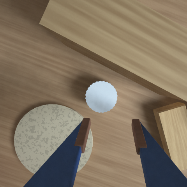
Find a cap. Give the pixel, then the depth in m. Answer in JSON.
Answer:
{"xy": [101, 96], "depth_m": 0.138}

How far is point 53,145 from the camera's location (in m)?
0.164

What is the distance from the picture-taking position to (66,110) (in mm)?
159

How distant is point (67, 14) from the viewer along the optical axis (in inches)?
3.76

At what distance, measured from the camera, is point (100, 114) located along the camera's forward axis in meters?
0.158

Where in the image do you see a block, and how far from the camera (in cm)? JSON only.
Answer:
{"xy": [133, 43], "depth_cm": 9.2}

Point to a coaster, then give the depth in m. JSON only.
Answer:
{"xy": [47, 134], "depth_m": 0.164}

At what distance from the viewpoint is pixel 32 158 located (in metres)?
0.169

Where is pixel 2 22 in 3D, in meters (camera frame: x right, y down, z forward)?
(-0.100, -0.079, 0.162)

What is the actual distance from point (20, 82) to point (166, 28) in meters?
0.160

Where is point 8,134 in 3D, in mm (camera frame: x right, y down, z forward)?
(-100, 50, 174)

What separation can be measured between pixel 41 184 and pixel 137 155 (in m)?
0.119

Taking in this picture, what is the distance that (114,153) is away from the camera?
0.160 meters

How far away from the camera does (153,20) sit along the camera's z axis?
8.8 cm

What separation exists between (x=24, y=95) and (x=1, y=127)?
0.158 feet

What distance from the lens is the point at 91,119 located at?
0.525ft
